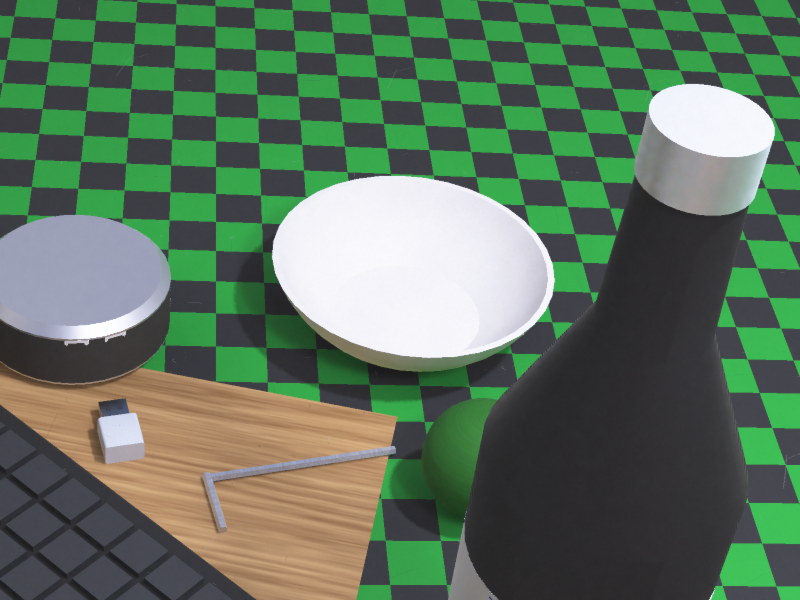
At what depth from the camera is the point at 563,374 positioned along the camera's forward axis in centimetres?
42.8

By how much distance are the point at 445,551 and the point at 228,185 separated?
0.259 m

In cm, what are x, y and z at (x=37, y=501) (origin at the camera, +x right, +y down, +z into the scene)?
(-14.4, 8.0, 64.5)

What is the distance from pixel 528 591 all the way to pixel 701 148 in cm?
14.2

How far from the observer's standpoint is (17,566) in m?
0.616

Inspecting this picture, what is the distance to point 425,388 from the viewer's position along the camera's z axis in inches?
29.16

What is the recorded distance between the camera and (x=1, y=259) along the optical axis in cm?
72.1

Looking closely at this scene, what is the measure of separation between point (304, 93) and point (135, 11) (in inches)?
4.89

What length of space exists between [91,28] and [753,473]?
0.462 meters

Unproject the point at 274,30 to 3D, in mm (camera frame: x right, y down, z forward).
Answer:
(-74, -159, 958)

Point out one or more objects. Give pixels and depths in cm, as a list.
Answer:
- can (81, 299): 70.7 cm
- hex key (280, 468): 68.9 cm

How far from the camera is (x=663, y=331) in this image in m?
0.406

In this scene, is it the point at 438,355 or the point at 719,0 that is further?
the point at 719,0

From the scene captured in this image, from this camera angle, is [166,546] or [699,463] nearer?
[699,463]

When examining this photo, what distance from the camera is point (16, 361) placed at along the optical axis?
27.88 inches

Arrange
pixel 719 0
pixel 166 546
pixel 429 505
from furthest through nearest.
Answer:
pixel 719 0, pixel 429 505, pixel 166 546

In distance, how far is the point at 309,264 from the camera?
773mm

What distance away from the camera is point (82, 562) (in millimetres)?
621
